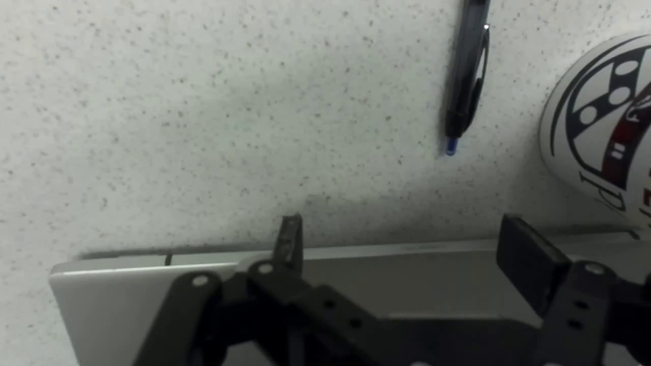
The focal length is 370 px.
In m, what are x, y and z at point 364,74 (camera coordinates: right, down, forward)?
(0.017, -0.050, 0.170)

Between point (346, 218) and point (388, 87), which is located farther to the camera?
point (346, 218)

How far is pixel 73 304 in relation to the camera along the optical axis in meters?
0.18

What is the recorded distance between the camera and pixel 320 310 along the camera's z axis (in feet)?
0.29

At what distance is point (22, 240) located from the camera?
0.597ft

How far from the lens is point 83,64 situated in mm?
152

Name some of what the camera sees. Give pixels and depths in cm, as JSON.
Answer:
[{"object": "pen", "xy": [464, 76], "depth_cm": 17.3}, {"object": "mug", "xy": [595, 121], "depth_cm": 16.1}]

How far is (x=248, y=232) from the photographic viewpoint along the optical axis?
198 mm

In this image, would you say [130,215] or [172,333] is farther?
[130,215]

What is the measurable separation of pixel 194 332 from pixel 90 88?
12.2 cm

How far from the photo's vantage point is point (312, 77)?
0.550 ft

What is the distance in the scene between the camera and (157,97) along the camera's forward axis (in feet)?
0.53

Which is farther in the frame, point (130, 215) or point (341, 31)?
point (130, 215)

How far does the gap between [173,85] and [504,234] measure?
15.4 centimetres

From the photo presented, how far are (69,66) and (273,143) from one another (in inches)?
3.47

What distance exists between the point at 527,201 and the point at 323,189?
0.12 meters

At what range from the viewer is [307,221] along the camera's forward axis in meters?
0.20

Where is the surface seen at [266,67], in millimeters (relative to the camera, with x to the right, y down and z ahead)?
(-27, -51, 163)
